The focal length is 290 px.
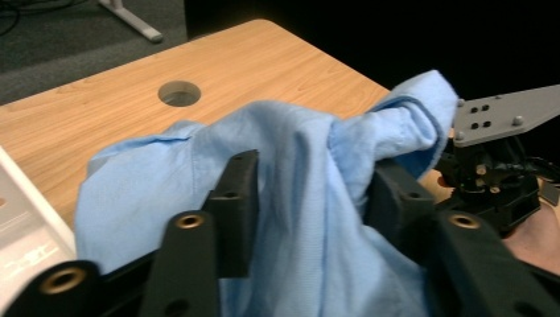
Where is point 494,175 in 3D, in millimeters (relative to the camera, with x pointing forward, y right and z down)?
(202, 152, 11)

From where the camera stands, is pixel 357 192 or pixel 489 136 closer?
pixel 357 192

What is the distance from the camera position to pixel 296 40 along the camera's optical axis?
19.16 inches

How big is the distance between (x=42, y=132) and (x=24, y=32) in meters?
1.511

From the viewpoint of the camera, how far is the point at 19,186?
155 mm

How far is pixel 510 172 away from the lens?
19.6 centimetres

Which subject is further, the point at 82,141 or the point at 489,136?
the point at 82,141

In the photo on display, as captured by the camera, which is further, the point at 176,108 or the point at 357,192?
the point at 176,108

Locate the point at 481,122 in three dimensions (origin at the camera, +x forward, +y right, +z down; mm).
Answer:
(199, 141, -26)

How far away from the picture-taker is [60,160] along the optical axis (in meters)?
0.261

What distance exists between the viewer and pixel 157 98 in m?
0.335

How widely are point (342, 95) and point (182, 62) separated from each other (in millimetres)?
226

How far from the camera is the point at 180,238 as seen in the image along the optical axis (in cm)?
6.3

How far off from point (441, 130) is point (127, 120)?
0.306 meters

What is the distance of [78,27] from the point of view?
1.418 metres

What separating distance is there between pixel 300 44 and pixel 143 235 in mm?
446

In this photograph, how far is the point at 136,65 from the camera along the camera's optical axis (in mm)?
365

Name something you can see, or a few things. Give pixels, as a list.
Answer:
- cloth (198, 164)
